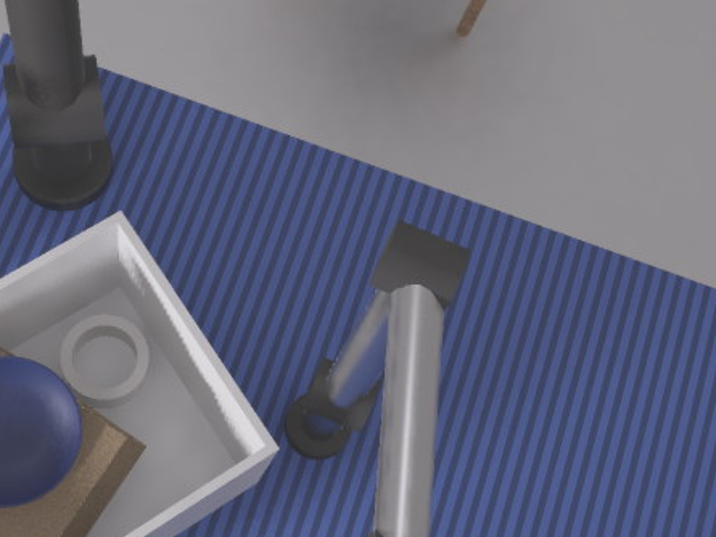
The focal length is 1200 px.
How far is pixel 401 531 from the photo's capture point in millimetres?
947

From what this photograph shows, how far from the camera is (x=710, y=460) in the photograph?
1512 millimetres

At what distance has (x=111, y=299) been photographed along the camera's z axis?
56.59 inches

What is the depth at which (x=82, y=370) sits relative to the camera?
1403 millimetres

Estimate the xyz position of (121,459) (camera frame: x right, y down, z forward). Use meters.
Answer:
(-0.249, 0.201, 1.246)

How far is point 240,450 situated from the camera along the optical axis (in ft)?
4.360

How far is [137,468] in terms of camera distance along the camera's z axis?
4.520 ft

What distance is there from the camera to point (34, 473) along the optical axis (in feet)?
3.970

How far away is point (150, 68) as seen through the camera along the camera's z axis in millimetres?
2372

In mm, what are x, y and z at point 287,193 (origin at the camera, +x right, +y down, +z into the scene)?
(-90, -95, 1527)

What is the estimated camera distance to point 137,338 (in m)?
1.379

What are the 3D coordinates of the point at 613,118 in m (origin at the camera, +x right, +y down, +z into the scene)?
(0.517, -0.305, 2.519)
